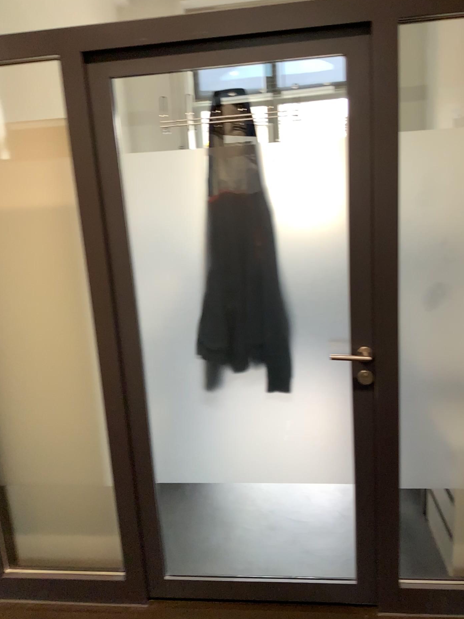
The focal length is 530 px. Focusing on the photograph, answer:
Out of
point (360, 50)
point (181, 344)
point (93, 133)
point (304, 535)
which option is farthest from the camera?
point (304, 535)

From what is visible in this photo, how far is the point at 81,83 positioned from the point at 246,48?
1.77 ft

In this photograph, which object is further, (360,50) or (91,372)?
(91,372)

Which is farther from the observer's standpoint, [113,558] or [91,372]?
[113,558]

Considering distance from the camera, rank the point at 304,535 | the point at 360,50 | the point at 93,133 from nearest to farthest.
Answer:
the point at 360,50 < the point at 93,133 < the point at 304,535

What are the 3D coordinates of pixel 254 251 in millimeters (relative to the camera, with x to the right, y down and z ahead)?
(78, -199, 1834)

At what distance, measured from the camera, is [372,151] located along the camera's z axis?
166 centimetres

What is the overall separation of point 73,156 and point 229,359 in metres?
0.89

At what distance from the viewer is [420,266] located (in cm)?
175

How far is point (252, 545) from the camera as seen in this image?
2.43 m

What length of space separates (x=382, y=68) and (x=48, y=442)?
183cm

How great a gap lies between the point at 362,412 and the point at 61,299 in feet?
3.84

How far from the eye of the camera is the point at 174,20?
1.62m

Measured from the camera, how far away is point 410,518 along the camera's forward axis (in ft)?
7.86

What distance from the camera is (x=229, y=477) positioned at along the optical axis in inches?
77.9

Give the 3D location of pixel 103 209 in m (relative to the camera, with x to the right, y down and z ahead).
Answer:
(-0.44, -0.34, 1.81)

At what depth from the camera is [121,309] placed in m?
1.89

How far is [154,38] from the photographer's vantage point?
165cm

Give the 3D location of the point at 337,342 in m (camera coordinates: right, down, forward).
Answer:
(0.37, 0.11, 1.87)

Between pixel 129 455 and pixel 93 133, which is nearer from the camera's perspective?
pixel 93 133

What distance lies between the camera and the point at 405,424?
190 cm

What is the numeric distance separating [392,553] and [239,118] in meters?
1.66

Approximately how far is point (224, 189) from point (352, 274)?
52 cm
